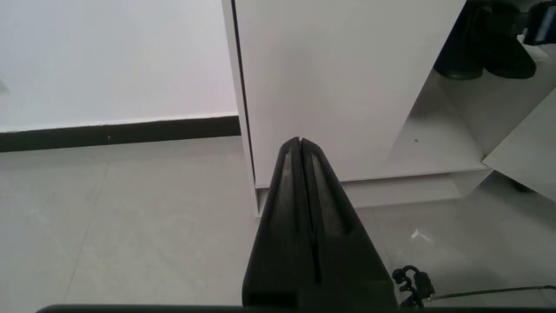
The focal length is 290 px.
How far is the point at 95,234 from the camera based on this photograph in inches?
21.51

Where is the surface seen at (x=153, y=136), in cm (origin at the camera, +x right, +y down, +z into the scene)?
(-28.4, -5.6, 65.9)

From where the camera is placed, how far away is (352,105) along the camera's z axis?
1.163ft

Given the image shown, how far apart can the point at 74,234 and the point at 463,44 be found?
0.733 meters

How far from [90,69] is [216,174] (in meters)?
0.315

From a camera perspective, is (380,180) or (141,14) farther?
(380,180)

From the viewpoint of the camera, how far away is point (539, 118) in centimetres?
39.0

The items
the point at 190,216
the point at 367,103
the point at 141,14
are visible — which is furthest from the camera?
the point at 190,216

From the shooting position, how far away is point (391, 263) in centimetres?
52.0

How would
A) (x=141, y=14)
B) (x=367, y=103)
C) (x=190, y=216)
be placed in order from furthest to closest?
(x=190, y=216)
(x=141, y=14)
(x=367, y=103)

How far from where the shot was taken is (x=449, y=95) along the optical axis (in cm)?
57.5

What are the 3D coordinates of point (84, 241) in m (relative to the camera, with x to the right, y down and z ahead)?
(-0.365, 0.157, 0.539)

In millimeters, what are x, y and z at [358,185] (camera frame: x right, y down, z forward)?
(174, 53, 585)

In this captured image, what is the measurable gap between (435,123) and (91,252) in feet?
2.298

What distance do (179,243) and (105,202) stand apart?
191 millimetres

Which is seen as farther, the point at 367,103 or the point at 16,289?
the point at 16,289

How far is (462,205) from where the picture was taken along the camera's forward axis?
590mm

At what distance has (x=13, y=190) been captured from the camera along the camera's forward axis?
0.601 metres

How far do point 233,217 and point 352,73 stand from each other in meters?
0.371

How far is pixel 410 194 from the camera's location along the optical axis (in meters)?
0.589

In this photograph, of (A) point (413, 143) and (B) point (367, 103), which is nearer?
(B) point (367, 103)

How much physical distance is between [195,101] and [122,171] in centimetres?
22.9

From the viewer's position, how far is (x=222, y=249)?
1.740ft
